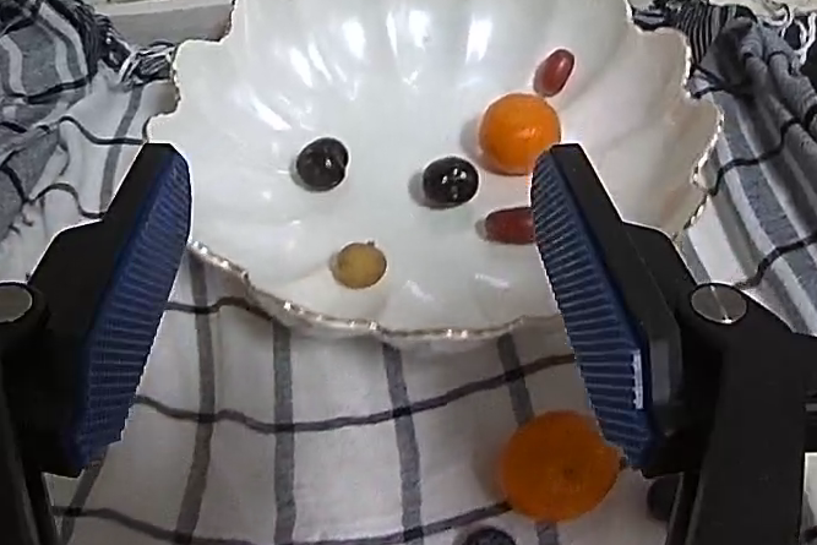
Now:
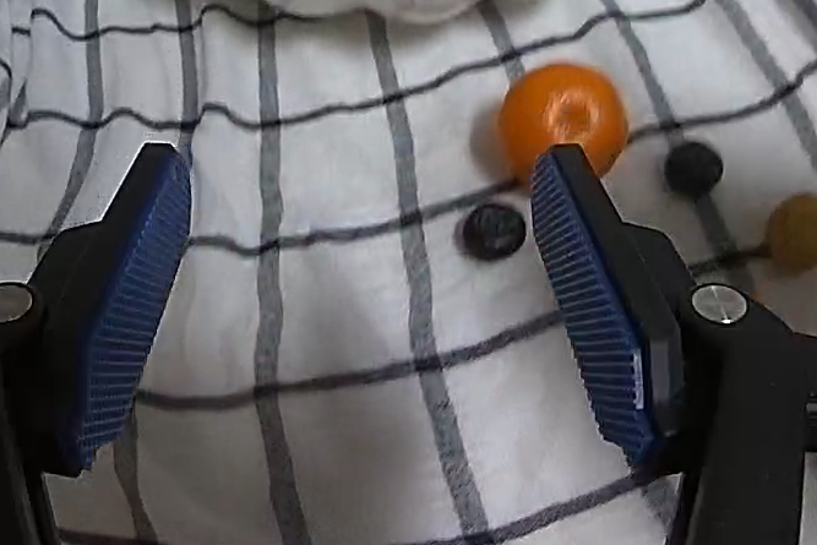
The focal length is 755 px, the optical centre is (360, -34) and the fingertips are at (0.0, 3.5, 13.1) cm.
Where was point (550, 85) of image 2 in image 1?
[554, 441]
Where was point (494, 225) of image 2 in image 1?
out of view
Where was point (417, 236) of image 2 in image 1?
out of view
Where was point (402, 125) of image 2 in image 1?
[409, 443]
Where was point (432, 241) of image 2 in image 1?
out of view
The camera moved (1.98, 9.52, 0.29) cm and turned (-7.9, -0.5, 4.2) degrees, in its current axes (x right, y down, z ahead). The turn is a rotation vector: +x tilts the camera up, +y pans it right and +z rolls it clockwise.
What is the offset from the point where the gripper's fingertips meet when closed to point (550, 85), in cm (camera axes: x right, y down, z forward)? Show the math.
Same point in image 1: (554, 441)
Lens distortion: too large to triangulate
Estimated depth ≈ 24.8 cm
Right of the camera ≈ 6.5 cm
Down from the camera ≈ 4.0 cm
Offset = (right, down, depth) − fingertips = (6.5, 4.0, 24.8) − (0.0, 3.5, 13.1) = (6.5, 0.5, 11.7) cm
Would the fingertips close on that exact spot? no
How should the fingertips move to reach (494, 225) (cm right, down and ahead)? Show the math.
Same point in image 1: out of view, so can't triangulate
Estimated depth ≈ 23.9 cm
Right of the camera ≈ 4.5 cm
Down from the camera ≈ 8.7 cm
Offset = (right, down, depth) − fingertips = (4.5, 8.7, 23.9) − (0.0, 3.5, 13.1) = (4.5, 5.2, 10.8) cm
Would the fingertips close on that exact spot? no
